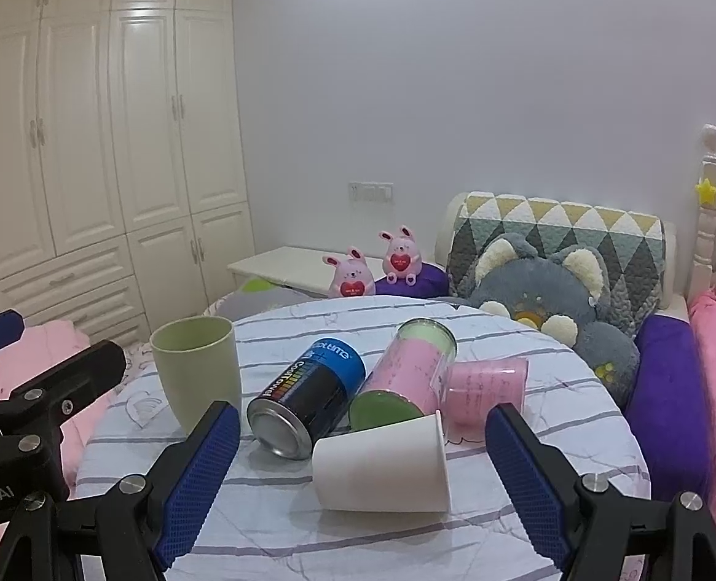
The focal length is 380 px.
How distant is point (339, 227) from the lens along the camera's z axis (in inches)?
68.65

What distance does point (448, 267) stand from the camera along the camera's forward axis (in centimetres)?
115.3

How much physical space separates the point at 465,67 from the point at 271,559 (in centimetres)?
137.9

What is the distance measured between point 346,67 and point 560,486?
5.482 ft

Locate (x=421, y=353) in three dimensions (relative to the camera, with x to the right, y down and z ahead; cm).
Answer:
(5.4, 5.4, 32.0)

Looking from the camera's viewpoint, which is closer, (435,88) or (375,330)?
(375,330)

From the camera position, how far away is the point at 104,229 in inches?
60.52

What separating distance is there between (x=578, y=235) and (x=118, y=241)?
1924mm

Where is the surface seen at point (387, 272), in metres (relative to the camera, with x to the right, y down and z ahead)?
(0.083, -0.051, 1.075)

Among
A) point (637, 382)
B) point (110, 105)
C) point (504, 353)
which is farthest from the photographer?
point (110, 105)

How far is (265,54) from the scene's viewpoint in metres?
1.680

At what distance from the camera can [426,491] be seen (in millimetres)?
199

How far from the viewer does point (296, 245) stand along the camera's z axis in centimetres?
198.4

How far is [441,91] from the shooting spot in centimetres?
120.3

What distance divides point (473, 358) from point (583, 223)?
0.763 metres

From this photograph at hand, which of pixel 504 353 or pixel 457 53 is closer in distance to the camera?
pixel 504 353

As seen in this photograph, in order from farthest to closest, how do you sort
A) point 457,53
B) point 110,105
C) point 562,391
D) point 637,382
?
point 110,105 → point 457,53 → point 637,382 → point 562,391

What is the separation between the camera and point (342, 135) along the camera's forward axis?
1.551 meters

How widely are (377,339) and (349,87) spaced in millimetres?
1337

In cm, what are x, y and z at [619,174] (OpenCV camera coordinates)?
(77.8, -35.9, 90.2)

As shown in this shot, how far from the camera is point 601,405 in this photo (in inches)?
11.93

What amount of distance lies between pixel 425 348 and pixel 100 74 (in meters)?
1.999
